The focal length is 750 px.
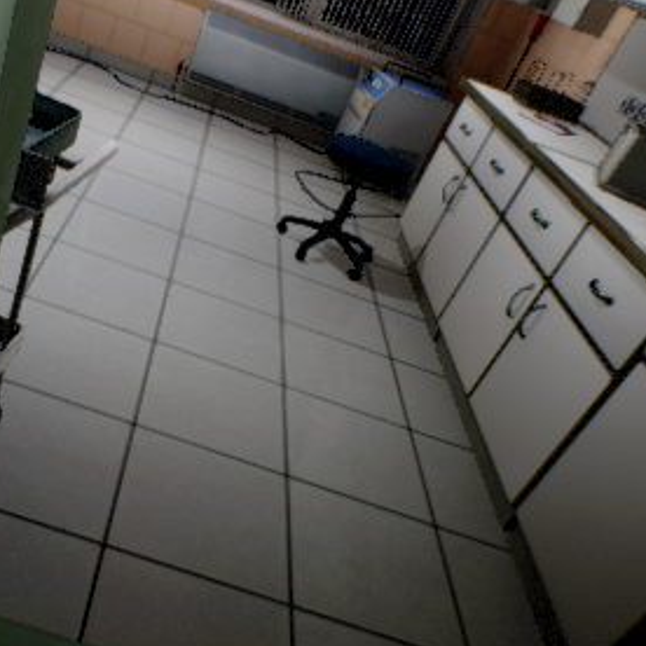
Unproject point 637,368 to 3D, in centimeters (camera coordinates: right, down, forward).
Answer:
(82, 13, 227)

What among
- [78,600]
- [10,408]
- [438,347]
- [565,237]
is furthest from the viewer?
[438,347]

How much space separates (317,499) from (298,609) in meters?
0.45

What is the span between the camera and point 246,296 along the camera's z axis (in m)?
3.26

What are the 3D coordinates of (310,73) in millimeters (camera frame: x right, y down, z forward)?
(-143, -1763, 5515)

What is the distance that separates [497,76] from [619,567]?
438 centimetres

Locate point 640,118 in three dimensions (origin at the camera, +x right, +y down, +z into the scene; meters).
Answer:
(1.36, -0.91, 3.82)

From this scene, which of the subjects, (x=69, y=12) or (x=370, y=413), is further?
(x=69, y=12)

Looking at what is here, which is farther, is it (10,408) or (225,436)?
(225,436)

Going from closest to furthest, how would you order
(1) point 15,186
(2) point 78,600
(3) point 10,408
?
(1) point 15,186 → (2) point 78,600 → (3) point 10,408

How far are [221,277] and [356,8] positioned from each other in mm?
3123

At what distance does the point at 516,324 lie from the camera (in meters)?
2.94

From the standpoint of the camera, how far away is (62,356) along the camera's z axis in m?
2.32

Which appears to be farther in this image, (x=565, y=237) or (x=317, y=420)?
(x=565, y=237)

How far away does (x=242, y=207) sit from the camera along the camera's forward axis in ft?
13.6

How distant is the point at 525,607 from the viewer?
2.33 m

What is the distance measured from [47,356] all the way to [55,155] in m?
0.98

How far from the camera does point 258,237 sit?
3871 millimetres

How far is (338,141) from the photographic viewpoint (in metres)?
3.73

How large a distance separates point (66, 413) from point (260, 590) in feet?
2.48

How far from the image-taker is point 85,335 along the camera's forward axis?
247cm

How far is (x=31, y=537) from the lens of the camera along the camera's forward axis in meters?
1.68

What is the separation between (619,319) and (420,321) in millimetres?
1458
